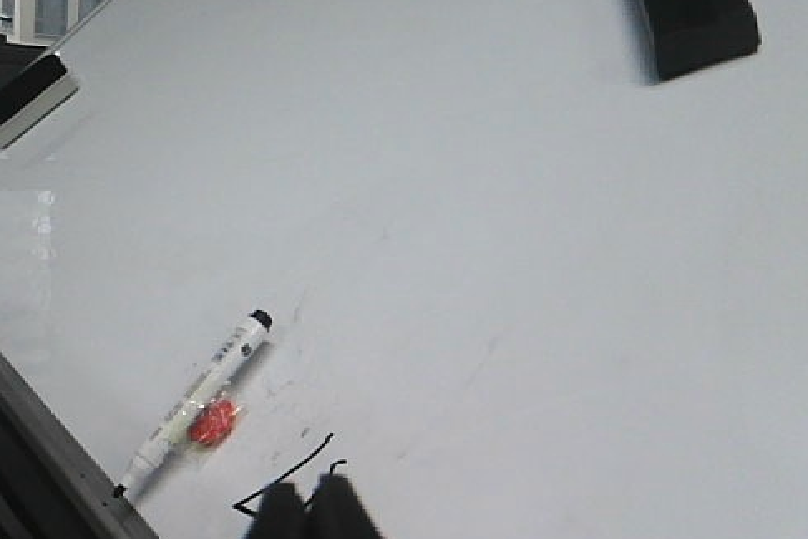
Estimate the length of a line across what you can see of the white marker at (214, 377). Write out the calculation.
True size ≈ 12.6 cm
Endpoints: (117, 494), (267, 314)
Size in the image = √((267 - 117)² + (494 - 314)²) = 234 px
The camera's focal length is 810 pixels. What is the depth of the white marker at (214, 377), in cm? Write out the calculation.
Distance = focal length × true size / size in the image = 810 × 12.6 / 234 = 43.6 cm
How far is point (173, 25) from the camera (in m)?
0.826
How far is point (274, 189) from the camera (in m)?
0.571
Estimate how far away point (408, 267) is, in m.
0.462
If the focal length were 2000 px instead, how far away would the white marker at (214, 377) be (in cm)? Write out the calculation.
Distance = focal length × true size / size in the image = 2000 × 12.6 / 234 = 107.7 cm
